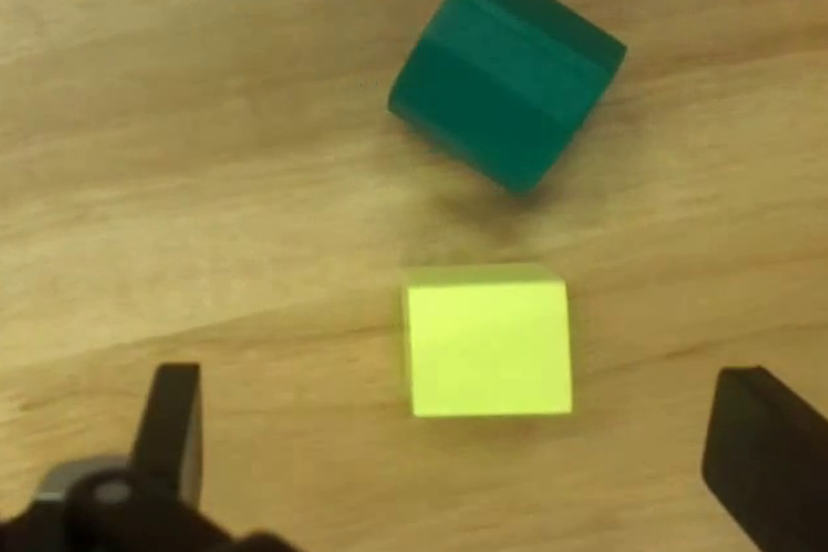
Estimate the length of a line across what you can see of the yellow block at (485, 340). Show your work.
Actual size: about 3.5 cm
Edge pixels: (405, 342), (570, 338)
Apparent size = sqrt((570 - 405)^2 + (342 - 338)^2) = 165 px
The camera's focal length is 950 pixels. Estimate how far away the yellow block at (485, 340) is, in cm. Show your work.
Distance from the camera = focal length * actual size / apparent size = 950 * 3.5 / 165 = 20.2 cm
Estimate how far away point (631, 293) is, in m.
0.232
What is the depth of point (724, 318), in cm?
23.0
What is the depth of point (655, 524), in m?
0.230
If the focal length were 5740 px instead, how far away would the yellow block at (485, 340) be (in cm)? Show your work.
Distance from the camera = focal length * actual size / apparent size = 5740 * 3.5 / 165 = 121.8 cm
